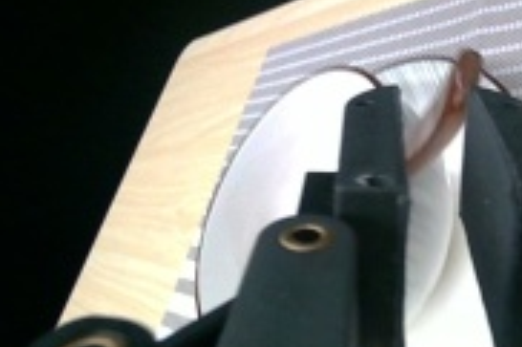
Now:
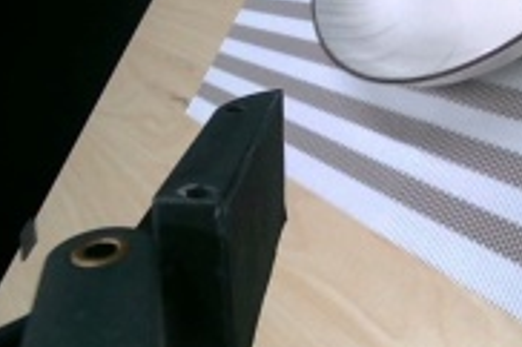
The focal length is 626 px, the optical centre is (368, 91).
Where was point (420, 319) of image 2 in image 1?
out of view
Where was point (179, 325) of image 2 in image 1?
on the gripper
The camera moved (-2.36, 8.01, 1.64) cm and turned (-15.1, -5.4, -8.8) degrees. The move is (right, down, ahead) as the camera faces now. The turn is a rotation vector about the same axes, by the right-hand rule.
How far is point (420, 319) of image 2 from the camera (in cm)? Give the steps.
Same point in image 1: out of view, so can't triangulate
Depth by eye ≈ 21.8 cm
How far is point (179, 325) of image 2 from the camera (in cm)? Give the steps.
Same point in image 1: it moves with the camera, so can't triangulate
Depth by eye ≈ 7.4 cm
